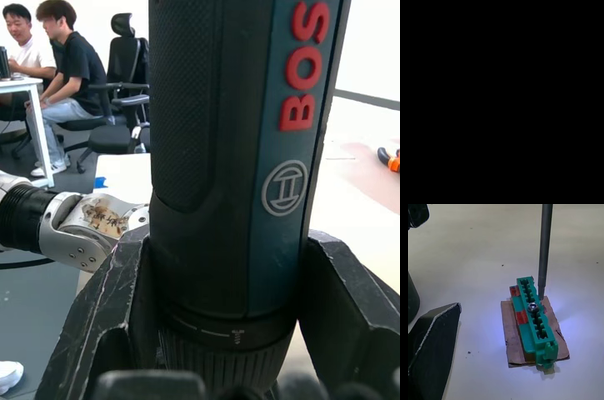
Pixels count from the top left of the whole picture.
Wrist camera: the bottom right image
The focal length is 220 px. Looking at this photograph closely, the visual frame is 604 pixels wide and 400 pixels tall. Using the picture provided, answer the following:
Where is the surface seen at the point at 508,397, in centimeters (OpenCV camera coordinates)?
(0.1, 3.8, 8.7)

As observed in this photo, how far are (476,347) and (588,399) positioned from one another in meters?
0.053

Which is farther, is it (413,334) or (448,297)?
(448,297)

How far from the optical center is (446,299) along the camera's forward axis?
0.418ft

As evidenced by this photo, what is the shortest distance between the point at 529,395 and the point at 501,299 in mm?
56

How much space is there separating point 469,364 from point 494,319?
28 mm

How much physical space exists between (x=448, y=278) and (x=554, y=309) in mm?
71

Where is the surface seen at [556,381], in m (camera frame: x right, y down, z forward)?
(0.021, 0.033, 0.089)

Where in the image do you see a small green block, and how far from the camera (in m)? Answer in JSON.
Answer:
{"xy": [534, 321], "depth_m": 0.095}

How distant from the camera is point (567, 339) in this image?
10.4 cm

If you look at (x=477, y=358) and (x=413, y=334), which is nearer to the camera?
(x=413, y=334)

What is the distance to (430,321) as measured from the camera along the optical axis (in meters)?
0.075

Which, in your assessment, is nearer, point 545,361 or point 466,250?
point 545,361

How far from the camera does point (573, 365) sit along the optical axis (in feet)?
0.308

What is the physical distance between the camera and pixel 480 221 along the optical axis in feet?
0.663

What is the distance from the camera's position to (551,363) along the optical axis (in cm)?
8.8

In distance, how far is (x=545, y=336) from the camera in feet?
0.297

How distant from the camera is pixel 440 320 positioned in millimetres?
80
